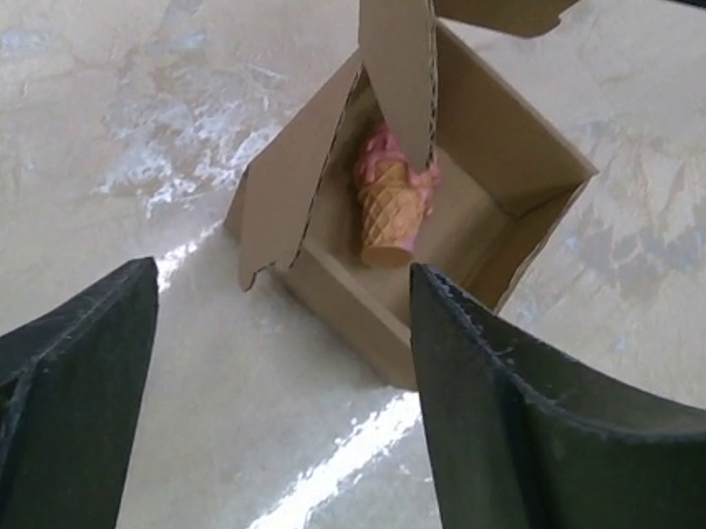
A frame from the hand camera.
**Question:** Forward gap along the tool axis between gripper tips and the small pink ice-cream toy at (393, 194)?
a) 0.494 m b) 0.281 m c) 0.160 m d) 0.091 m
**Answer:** d

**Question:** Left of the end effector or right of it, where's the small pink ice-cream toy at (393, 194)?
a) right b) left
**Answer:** a

